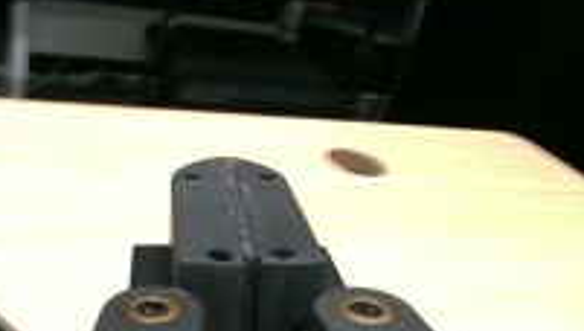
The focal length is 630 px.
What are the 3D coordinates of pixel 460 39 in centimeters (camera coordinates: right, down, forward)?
(35.2, -26.8, 146.4)

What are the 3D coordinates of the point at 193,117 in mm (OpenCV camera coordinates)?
(-87, -41, 546)

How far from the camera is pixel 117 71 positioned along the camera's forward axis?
2.05 meters

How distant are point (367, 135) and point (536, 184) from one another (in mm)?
156

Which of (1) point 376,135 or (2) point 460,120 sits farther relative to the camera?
(2) point 460,120

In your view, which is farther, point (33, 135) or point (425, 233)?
point (425, 233)

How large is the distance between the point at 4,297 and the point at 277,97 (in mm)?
1033

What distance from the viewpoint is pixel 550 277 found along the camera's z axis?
46.2 cm

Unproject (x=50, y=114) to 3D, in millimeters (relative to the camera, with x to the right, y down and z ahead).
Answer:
(-188, -41, 475)

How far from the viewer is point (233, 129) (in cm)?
54.4

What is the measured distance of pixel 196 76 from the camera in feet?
4.16

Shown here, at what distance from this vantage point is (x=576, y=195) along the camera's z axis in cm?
61.5

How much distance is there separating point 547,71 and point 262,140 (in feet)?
3.38

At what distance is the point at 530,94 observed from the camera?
4.653 feet

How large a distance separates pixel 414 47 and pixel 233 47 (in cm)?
39.7

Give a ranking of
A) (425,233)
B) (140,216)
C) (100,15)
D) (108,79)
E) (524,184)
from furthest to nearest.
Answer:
(108,79) → (100,15) → (524,184) → (425,233) → (140,216)

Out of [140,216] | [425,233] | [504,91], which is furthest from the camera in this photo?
[504,91]

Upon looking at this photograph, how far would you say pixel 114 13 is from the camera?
1.83 m

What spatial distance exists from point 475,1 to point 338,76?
0.31m

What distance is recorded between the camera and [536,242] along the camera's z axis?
506mm

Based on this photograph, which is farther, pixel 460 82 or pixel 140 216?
pixel 460 82

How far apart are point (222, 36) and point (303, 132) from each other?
3.277ft

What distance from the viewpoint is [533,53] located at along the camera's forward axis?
141.3 cm
